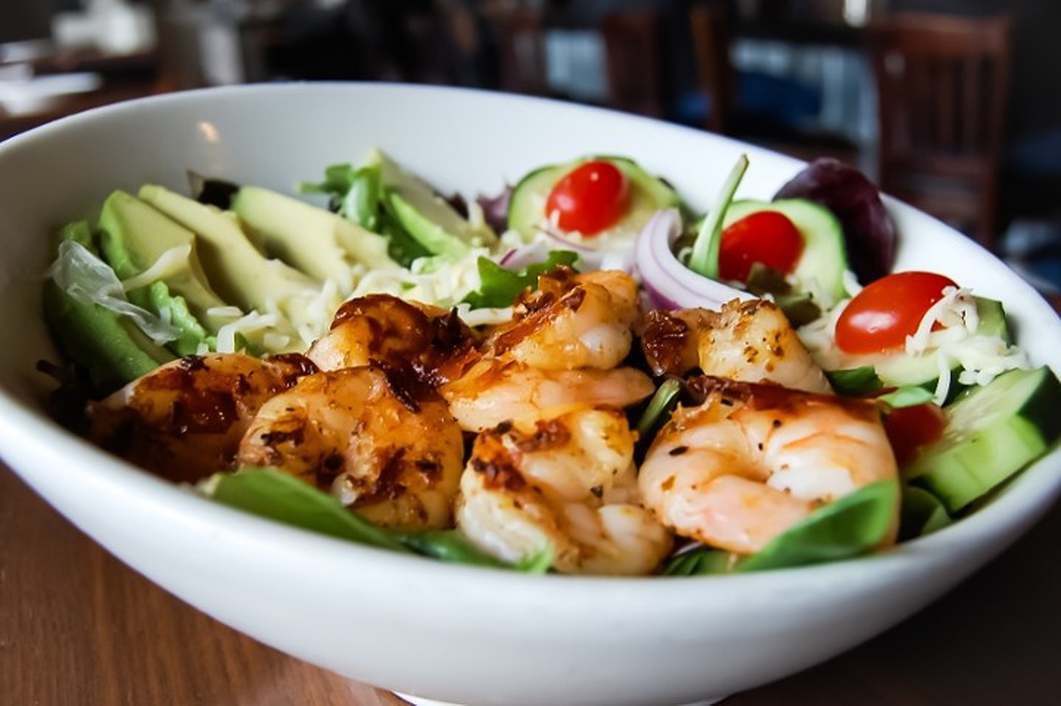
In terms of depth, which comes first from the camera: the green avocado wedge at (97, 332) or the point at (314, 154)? the green avocado wedge at (97, 332)
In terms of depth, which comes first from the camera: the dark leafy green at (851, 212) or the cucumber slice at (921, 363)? the cucumber slice
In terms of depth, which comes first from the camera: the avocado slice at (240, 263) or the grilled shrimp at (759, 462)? the grilled shrimp
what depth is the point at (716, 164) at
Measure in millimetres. around 479mm
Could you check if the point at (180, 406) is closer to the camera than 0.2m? nope
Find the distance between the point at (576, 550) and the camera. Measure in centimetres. around 29.0cm
